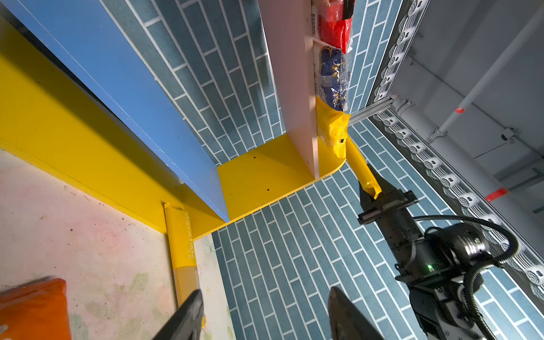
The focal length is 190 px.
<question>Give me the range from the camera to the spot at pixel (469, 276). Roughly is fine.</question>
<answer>27 cm.</answer>
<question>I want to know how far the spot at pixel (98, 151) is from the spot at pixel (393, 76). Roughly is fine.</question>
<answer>102 cm.</answer>
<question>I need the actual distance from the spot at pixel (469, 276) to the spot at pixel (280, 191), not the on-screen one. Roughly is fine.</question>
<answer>37 cm.</answer>
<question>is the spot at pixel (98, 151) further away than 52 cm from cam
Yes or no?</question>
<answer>No.</answer>
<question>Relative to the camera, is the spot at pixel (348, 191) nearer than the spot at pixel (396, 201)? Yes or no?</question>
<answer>No.</answer>
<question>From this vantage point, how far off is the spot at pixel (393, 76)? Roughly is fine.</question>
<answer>80 cm.</answer>
